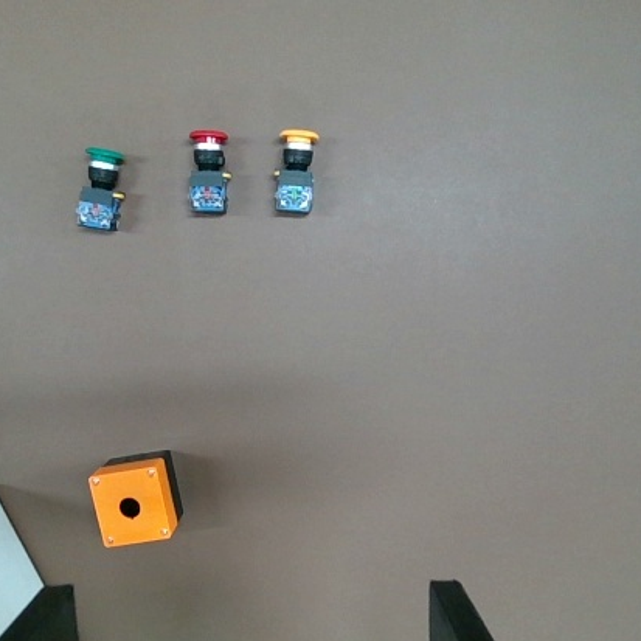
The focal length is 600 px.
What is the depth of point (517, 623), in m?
0.684
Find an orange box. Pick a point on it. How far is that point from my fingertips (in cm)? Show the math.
Where the fingertips would meet: at (252, 593), depth ≈ 16.4 cm
Orange box: at (135, 489), depth ≈ 61.0 cm
Ahead = object depth − fingertip depth = 61.0 − 16.4 = 44.6 cm
Right of the fingertips ≈ -14.8 cm
Down from the fingertips ≈ 5.7 cm
Straight-line distance = √(ahead² + right² + down²) = √(44.6² + (-14.8)² + 5.7²) = 47.3 cm
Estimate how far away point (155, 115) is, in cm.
60.9
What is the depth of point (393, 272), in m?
0.625
